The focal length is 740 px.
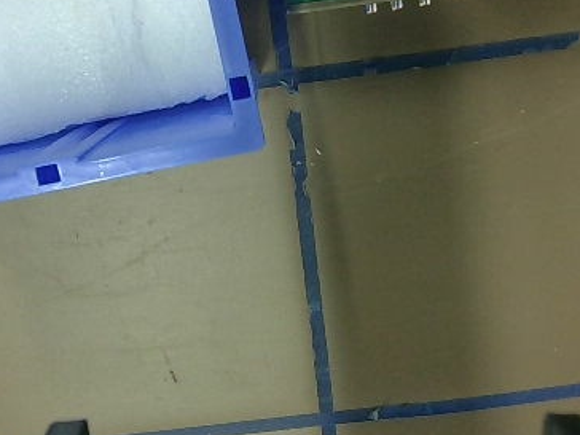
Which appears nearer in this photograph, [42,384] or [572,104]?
[572,104]

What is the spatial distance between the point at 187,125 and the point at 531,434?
13.34 inches

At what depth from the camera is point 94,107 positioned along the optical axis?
1.423ft

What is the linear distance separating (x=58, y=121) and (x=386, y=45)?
8.20 inches

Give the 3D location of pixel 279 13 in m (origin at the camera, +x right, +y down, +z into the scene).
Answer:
(-0.006, -0.127, 0.455)

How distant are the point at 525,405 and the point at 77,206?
0.337 m

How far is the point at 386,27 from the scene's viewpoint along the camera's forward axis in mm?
460

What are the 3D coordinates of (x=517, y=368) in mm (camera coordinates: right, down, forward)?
(156, 104, 524)

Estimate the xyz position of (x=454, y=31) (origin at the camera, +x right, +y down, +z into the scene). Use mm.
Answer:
(103, -117, 463)

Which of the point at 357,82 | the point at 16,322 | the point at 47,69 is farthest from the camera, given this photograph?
the point at 16,322

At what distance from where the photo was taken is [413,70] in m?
0.468

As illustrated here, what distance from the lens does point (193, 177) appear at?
48.1 centimetres

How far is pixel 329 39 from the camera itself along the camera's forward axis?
46.1 centimetres

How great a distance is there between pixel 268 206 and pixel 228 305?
74 mm

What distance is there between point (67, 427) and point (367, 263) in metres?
0.372

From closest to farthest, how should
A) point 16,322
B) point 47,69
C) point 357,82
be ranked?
point 47,69, point 357,82, point 16,322

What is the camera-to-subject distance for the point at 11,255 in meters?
0.490

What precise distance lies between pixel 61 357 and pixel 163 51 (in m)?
0.227

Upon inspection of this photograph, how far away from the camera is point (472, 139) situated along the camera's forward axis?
0.481 meters

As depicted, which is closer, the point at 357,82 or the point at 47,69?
the point at 47,69

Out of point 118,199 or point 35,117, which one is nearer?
point 35,117

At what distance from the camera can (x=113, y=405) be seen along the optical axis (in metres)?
0.521

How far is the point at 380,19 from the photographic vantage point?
1.506 ft
